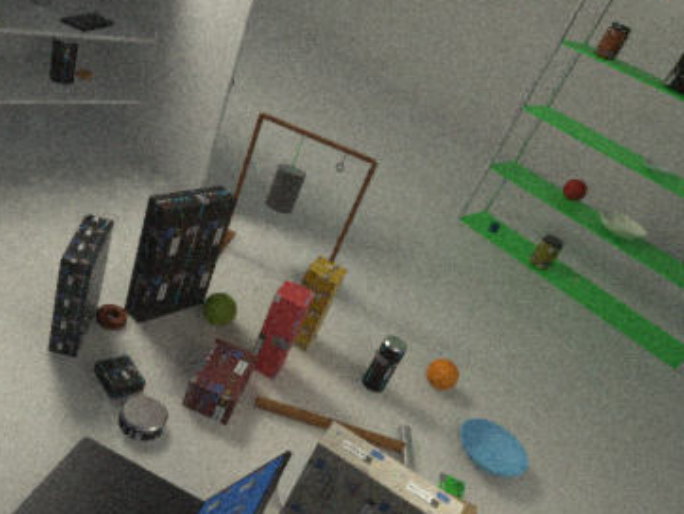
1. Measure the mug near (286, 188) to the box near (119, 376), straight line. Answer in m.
0.66 m
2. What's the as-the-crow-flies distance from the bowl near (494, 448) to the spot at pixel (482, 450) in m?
0.03 m
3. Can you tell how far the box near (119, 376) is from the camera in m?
1.13 m
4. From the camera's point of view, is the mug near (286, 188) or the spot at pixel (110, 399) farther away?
the mug near (286, 188)
